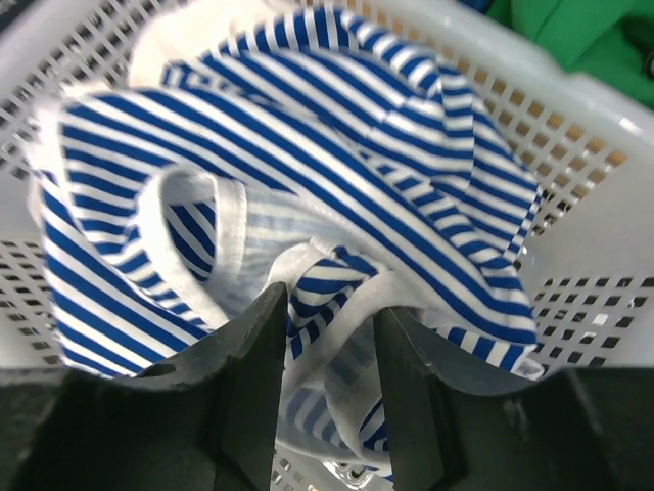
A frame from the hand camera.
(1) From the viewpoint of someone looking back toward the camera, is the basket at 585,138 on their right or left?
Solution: Left.
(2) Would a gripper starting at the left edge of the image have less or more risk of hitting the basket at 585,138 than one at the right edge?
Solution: Less.
